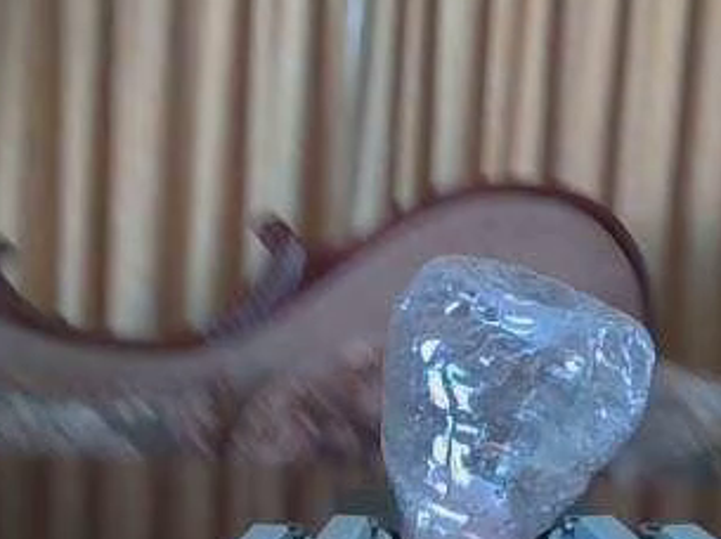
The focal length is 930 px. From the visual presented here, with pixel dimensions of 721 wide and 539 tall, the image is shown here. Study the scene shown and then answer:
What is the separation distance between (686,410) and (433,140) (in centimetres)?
118.1

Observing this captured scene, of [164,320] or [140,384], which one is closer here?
[140,384]

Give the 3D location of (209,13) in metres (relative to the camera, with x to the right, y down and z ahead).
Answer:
(-0.382, -0.653, 2.399)

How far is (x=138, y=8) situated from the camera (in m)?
2.39

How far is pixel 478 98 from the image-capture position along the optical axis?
97.10 inches

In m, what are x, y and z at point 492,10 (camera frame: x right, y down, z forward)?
(0.351, -0.682, 2.445)

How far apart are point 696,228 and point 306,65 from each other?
1.13 metres

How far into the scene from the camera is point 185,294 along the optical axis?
8.094 feet

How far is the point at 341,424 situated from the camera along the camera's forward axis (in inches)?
64.26

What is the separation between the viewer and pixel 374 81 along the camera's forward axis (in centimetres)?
241.4

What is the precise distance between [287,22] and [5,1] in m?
0.71

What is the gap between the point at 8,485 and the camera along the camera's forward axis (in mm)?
664

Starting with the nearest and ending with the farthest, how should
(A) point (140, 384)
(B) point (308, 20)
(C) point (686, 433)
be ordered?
(C) point (686, 433), (A) point (140, 384), (B) point (308, 20)

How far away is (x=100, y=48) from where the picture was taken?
2405 millimetres

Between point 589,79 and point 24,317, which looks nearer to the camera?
point 24,317

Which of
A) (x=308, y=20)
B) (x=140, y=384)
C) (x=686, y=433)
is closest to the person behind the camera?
(x=686, y=433)

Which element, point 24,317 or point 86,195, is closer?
point 24,317

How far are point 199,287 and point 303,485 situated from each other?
5.962 ft

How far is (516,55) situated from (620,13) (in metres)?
0.30

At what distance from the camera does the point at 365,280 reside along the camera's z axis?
190.3cm

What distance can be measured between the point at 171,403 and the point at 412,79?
3.747 feet

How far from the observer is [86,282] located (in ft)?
8.04

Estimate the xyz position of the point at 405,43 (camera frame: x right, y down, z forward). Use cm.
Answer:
(11.9, -58.6, 242.2)
